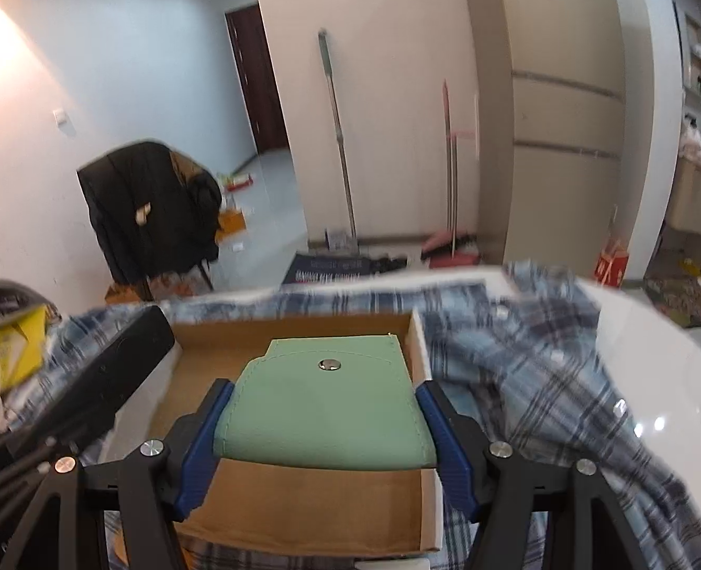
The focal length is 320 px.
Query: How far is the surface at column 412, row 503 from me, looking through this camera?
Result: Roughly 18 centimetres.
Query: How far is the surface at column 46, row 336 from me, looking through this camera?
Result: Roughly 32 centimetres.
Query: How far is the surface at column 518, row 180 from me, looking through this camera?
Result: Roughly 104 centimetres.
